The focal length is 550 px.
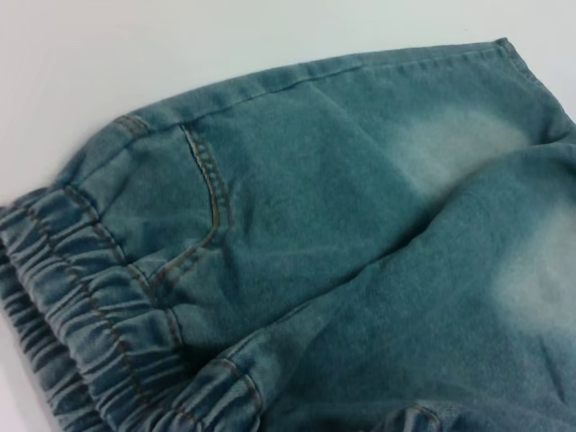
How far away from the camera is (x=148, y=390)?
0.209 m

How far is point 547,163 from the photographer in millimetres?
386

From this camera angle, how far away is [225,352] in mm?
227

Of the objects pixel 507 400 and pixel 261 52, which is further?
pixel 261 52

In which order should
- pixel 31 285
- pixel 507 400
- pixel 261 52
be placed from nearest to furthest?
pixel 31 285 → pixel 507 400 → pixel 261 52

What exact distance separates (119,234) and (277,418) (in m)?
0.103

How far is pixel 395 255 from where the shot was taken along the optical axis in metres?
0.293

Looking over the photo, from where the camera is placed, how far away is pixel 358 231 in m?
0.300

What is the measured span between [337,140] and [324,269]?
0.309 feet

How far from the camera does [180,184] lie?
268 mm

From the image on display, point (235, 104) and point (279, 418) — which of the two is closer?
point (279, 418)

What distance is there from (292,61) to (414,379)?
0.694 feet

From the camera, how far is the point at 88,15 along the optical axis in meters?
0.306

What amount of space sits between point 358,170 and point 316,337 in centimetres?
11.7

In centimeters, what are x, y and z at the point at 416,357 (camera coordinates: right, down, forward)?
(6.6, 6.8, 27.0)

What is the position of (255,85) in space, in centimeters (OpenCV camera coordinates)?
(-1.6, -8.0, 32.9)

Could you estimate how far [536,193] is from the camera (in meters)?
0.369
